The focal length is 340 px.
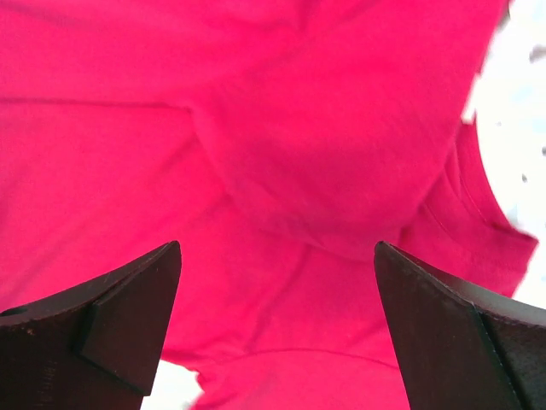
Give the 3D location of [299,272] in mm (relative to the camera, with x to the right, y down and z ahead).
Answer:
(14, 45, 240)

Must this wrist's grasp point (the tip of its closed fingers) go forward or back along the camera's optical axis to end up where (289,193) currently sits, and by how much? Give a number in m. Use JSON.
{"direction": "forward", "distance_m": 0.077}

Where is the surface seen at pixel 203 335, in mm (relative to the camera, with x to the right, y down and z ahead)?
(-62, 101, 272)

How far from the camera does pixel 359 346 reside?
0.816 feet

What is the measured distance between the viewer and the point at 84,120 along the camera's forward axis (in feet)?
0.82

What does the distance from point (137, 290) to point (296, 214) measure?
0.14 m

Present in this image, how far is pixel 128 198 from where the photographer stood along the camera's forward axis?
0.846ft

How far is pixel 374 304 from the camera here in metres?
0.24

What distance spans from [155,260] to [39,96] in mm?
216

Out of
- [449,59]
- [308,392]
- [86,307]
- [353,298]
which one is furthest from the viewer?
[308,392]

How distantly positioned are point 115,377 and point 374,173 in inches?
7.07

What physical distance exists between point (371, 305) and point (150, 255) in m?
0.17

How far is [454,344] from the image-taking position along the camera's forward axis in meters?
0.08

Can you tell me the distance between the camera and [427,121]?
201mm

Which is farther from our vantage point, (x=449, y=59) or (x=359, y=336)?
(x=359, y=336)

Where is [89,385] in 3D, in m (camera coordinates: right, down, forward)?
(-0.045, 0.041, 0.078)

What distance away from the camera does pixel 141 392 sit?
0.11 m

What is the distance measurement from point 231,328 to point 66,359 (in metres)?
0.20

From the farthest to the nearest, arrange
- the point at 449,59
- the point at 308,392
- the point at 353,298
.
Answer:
the point at 308,392
the point at 353,298
the point at 449,59

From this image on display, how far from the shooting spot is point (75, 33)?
0.768 ft

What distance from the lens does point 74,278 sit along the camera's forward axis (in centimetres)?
28.4

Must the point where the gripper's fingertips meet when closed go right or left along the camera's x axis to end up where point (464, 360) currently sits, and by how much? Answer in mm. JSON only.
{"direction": "right", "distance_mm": 45}

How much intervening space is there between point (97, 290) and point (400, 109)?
0.608 feet

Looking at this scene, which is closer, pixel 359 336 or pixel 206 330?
pixel 359 336

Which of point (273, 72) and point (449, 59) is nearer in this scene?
point (449, 59)

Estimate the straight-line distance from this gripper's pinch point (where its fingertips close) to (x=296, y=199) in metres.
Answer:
0.08

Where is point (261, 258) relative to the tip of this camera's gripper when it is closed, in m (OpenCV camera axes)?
(-0.012, 0.017, 0.097)
